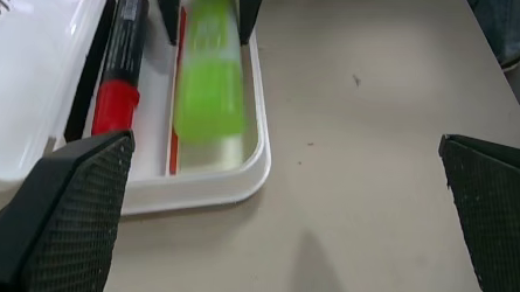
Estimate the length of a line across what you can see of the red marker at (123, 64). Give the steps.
Actual size ≈ 1.7 cm
Opposite edges: (105, 60), (139, 68)
Size in the image = √((139 − 105)² + (68 − 60)²) = 35 px
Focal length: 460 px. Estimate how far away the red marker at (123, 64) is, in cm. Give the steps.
Distance from the camera = focal length × actual size / size in the image = 460 × 1.7 / 35 = 22.3 cm
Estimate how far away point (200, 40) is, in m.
0.231
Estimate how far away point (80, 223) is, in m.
0.072
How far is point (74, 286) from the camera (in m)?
0.070
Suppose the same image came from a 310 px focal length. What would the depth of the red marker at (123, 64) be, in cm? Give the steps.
Distance from the camera = focal length × actual size / size in the image = 310 × 1.7 / 35 = 15.1 cm
